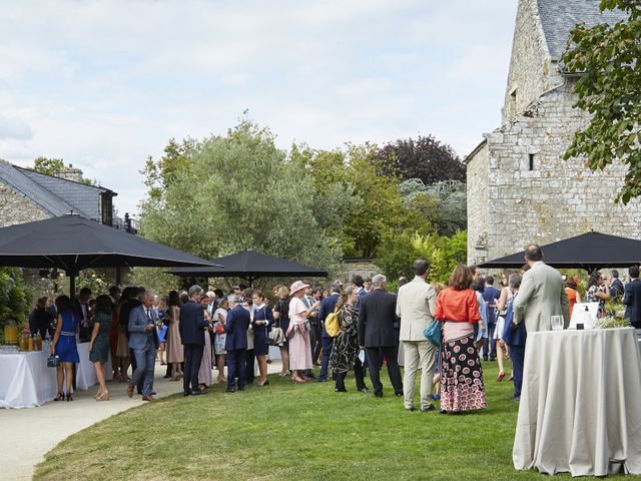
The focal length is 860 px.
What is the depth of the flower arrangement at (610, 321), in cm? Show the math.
Edge pixels: (594, 324), (629, 324)
Real span ≈ 30.9 cm
Span in the image = 629 - 594 = 35 px
Distance = focal length × real span / span in the image = 860 × 30.9 / 35 = 759.3 cm
